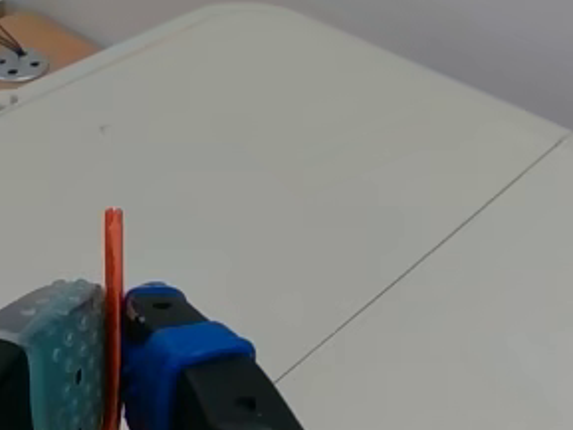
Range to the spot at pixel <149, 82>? 51.3 centimetres.
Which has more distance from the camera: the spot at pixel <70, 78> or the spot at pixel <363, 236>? The spot at pixel <70, 78>.
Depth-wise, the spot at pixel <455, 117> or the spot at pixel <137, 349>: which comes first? The spot at pixel <137, 349>.
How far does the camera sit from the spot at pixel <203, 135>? 47.6 centimetres.
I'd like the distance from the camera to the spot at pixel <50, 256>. 38.4 centimetres.
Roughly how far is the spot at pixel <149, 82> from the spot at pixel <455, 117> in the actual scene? 19.7 centimetres.
